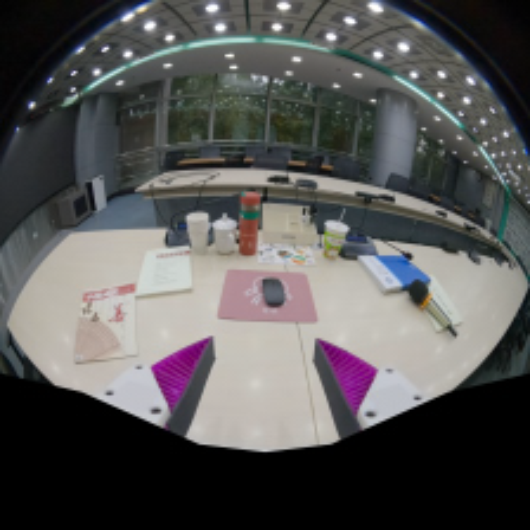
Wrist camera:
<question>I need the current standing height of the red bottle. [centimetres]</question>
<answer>~21.5cm</answer>
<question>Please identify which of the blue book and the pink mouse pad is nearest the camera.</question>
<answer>the pink mouse pad</answer>
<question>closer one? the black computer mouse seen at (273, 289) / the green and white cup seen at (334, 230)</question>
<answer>the black computer mouse</answer>
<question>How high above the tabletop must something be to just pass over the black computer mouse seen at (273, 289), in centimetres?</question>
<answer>~2.0cm</answer>
